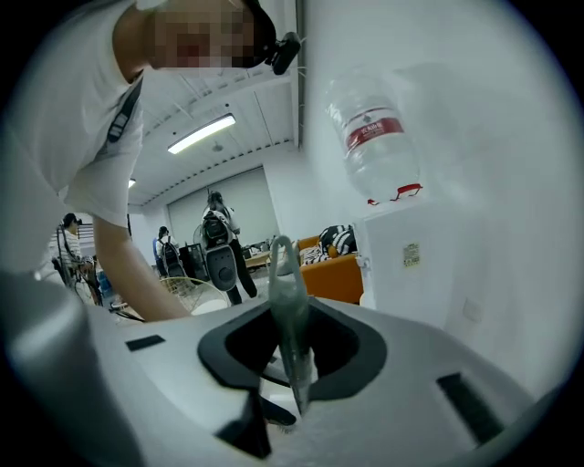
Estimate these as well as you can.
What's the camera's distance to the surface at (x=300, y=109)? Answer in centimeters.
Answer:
Approximately 209.1 cm.
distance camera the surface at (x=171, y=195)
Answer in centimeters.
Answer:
Maybe 372.1 cm.
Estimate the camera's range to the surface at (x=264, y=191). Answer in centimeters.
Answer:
I'd say 367.0 cm.
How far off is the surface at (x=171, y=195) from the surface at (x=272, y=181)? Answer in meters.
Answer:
Just about 3.652 m.
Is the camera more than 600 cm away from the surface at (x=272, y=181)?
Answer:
no
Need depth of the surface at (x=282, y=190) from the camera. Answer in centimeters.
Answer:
It's 339.4 cm away.
